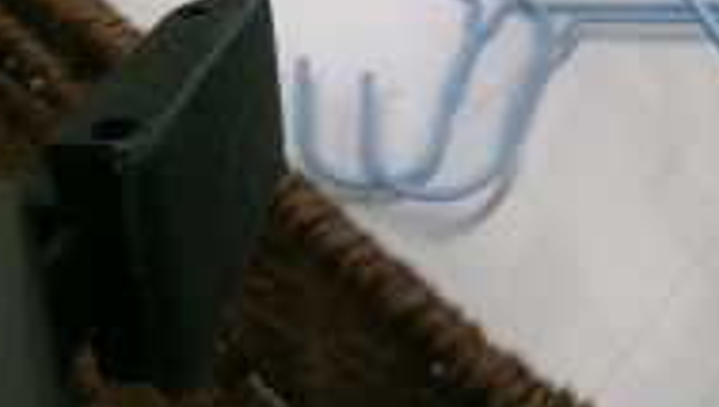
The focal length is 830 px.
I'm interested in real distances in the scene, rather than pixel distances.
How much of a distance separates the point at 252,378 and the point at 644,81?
6.55 inches

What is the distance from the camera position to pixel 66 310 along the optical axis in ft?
0.269

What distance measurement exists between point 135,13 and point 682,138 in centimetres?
21.3

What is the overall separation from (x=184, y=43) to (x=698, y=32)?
255 millimetres

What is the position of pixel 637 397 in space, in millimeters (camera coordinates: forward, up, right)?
(228, -55, 78)

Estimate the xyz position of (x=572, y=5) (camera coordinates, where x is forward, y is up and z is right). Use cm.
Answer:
(30.9, 7.7, 8.3)

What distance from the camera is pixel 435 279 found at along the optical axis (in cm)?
25.6

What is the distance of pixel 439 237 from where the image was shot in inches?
10.37

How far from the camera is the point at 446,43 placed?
1.009ft

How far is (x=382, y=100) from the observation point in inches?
11.64

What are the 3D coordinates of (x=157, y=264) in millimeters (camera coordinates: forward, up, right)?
(83, -5, -18)

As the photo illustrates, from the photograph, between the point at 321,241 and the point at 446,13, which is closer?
the point at 321,241

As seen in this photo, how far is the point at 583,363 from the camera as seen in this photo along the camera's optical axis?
9.29 inches

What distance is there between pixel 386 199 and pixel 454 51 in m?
0.069

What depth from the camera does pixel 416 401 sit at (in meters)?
0.141

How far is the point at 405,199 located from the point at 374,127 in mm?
32

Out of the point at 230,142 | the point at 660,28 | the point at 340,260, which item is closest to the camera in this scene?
the point at 230,142

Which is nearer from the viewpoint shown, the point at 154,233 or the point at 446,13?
the point at 154,233

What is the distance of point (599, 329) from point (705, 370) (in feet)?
0.106

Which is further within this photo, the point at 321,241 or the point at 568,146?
the point at 568,146

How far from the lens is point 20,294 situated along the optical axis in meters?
0.070

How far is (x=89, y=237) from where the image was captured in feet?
0.273

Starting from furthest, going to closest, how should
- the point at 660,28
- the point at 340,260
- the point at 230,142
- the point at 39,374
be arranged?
the point at 660,28, the point at 340,260, the point at 230,142, the point at 39,374
